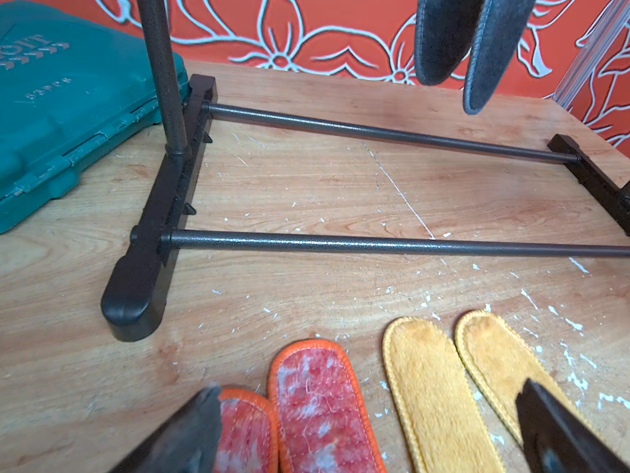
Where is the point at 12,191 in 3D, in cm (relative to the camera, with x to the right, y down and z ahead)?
(-20.0, -2.9, 23.9)

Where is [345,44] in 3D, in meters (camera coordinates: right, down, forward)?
(0.055, -0.309, 0.517)

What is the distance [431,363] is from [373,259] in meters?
0.097

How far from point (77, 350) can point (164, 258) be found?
0.066m

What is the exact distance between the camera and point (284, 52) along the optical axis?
0.513 metres

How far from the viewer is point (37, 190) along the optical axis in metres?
0.255

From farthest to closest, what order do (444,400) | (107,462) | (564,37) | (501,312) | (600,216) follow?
(564,37), (600,216), (501,312), (444,400), (107,462)

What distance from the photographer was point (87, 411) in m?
0.188

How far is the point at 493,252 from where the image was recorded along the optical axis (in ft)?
0.980

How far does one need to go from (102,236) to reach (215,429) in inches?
8.42

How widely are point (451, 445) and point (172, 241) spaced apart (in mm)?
230

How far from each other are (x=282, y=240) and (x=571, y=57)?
825 millimetres

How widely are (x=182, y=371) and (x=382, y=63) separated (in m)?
0.551

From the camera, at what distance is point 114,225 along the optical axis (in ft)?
0.879

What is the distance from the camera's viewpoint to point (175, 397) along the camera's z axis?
7.72 inches

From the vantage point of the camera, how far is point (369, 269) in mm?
272

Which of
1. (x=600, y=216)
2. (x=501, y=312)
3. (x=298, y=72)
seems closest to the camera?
(x=501, y=312)

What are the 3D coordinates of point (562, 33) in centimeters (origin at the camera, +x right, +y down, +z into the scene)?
(53.7, -41.4, 58.4)

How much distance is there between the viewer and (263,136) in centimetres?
38.0

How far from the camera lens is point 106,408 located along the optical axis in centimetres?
19.0

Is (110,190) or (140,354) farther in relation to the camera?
(110,190)

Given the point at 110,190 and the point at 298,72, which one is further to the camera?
the point at 298,72

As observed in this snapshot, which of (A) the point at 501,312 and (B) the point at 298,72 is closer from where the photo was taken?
(A) the point at 501,312
